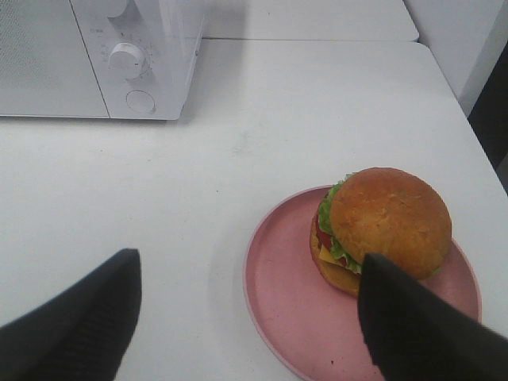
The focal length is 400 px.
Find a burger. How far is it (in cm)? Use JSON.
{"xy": [382, 228], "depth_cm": 31.0}
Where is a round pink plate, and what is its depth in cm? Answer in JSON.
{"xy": [302, 318], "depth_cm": 35.5}
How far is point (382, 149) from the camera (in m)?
0.510
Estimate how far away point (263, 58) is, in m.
0.659
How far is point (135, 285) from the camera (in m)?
0.111
